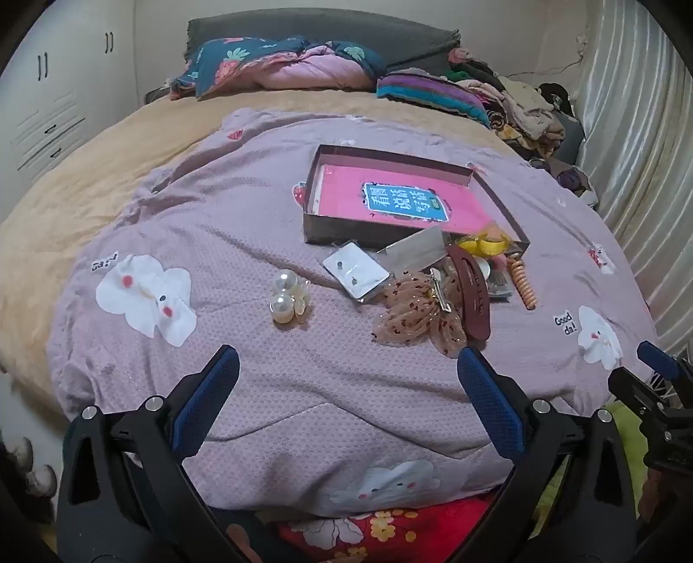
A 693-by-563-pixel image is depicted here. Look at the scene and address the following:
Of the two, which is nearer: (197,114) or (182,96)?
(197,114)

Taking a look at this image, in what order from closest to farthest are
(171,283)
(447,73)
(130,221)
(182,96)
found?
(171,283), (130,221), (182,96), (447,73)

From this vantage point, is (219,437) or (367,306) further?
(367,306)

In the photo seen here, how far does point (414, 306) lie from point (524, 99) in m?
2.061

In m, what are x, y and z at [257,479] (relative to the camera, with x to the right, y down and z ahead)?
(-0.066, 0.152, 0.148)

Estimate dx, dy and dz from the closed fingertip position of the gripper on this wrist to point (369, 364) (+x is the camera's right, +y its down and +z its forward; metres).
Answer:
(0.019, 0.038, 0.078)

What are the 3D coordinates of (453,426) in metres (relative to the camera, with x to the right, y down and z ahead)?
(0.089, 0.125, 0.183)

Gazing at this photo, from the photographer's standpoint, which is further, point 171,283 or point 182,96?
point 182,96

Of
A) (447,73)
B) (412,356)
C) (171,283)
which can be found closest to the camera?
(412,356)

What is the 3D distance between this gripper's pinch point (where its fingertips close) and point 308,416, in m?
0.092

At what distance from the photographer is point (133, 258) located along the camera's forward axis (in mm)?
243

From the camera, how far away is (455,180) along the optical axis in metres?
0.471

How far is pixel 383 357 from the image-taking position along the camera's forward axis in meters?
0.217

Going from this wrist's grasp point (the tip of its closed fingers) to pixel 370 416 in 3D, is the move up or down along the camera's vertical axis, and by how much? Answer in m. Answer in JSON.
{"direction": "down", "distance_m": 0.072}

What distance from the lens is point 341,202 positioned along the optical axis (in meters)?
0.366

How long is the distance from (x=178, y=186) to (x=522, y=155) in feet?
6.587

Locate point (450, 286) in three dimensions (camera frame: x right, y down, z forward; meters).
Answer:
(0.102, 0.010, 0.247)

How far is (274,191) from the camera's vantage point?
364mm

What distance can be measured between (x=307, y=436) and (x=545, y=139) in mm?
2167

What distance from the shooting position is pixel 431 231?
0.274 metres

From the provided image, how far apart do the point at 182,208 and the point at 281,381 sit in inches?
11.47

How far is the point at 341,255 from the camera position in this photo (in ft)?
0.913

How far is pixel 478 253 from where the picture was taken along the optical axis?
0.271 meters

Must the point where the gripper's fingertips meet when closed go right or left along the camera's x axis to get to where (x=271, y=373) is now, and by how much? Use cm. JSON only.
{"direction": "left", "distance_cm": 5.9}

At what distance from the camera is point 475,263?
259 mm

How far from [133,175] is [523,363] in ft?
2.432

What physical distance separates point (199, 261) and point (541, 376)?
39.2 cm
